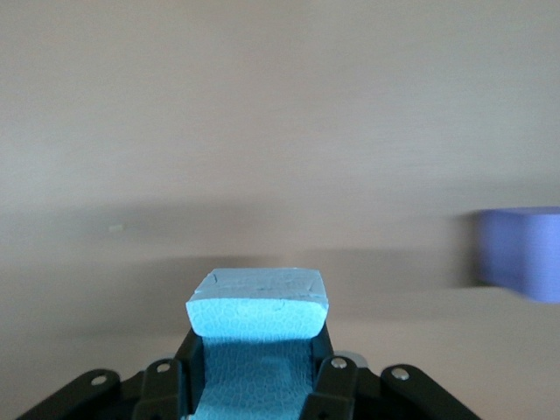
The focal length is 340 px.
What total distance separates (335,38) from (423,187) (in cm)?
13.9

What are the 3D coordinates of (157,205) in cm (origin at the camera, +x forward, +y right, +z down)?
(28.0, -10.4, -0.5)

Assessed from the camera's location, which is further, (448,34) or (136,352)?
(136,352)

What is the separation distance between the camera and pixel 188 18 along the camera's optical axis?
0.267 metres

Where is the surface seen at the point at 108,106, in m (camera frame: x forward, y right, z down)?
(0.273, -0.141, -0.085)

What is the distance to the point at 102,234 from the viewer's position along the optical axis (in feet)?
0.927

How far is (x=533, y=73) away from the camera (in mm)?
270

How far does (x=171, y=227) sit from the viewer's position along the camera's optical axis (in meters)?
0.282

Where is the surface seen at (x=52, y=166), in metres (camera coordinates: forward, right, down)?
(0.277, -0.189, -0.037)

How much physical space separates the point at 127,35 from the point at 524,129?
0.330 metres

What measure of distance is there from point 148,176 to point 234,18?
0.144 m

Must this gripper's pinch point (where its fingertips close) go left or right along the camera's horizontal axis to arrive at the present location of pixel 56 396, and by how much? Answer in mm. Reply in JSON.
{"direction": "left", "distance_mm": 56}

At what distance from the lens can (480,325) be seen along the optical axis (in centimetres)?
28.8

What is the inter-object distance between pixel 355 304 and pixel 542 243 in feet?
0.460

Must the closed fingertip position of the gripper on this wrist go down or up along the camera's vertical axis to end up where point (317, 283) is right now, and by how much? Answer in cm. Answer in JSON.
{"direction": "up", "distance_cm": 2.5}

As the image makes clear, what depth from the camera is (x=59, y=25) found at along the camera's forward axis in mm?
267

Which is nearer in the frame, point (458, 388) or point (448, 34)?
point (448, 34)

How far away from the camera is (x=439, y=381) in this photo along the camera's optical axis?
0.293m

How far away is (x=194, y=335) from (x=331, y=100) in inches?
8.19

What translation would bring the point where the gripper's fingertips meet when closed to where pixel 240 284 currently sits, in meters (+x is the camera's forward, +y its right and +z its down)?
(-0.007, -0.009, -0.026)

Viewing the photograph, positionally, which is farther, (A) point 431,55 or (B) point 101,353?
(B) point 101,353

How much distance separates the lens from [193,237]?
0.283 metres

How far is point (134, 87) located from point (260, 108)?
10.3 centimetres

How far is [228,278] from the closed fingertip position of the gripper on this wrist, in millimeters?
31

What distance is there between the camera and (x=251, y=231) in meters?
0.282
